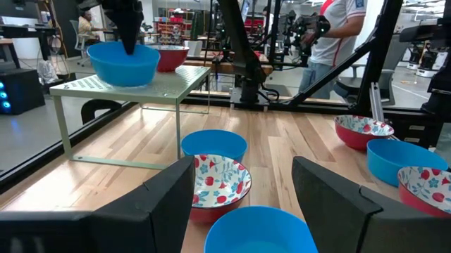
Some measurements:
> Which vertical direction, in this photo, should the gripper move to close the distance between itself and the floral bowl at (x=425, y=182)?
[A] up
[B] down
[B] down
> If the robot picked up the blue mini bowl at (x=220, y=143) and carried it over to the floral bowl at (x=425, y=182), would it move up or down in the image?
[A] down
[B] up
[A] down
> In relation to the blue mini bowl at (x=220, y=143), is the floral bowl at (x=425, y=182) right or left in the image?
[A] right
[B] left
[A] right
